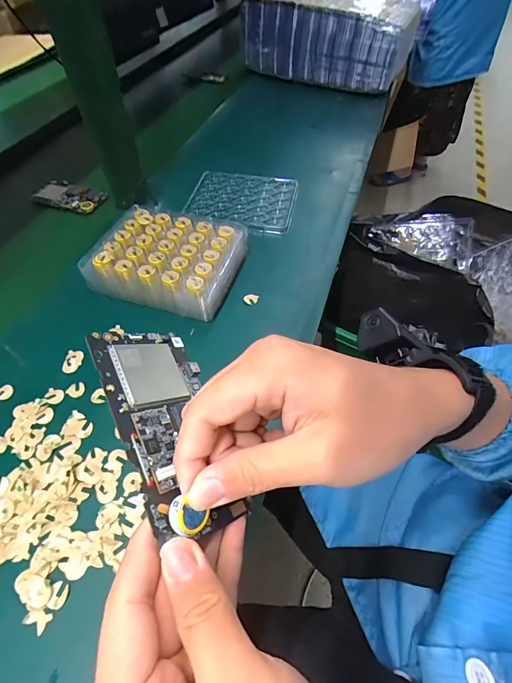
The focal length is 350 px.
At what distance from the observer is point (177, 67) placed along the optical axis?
104.2cm

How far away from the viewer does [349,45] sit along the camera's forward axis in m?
0.702

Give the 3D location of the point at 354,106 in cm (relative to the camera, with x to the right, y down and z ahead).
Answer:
(23.7, -56.8, 85.4)

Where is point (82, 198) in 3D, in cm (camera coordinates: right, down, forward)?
(-28.2, -23.2, 57.3)

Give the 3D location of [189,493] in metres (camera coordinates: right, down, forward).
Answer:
(-0.032, 0.073, 0.170)

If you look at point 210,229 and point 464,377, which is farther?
point 210,229

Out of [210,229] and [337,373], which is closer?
[337,373]

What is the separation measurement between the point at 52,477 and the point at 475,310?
0.542 m

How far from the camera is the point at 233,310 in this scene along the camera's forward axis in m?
0.445

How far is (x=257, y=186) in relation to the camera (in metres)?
0.593

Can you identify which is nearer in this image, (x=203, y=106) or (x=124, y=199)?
(x=124, y=199)

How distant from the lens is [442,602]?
272mm

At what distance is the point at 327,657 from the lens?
0.391m

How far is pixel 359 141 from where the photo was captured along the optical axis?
2.383 ft

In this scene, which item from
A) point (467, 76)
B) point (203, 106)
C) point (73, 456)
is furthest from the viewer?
point (467, 76)

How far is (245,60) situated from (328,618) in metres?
1.070

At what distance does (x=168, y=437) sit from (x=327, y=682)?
376 mm

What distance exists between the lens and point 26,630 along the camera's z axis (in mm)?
261

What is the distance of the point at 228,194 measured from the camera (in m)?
0.579

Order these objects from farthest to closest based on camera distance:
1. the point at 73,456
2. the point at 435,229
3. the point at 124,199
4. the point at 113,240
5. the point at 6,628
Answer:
1. the point at 435,229
2. the point at 124,199
3. the point at 113,240
4. the point at 73,456
5. the point at 6,628

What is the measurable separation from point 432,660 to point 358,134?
2.739 ft

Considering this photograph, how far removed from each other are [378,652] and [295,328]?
0.333 meters

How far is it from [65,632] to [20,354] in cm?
27.1
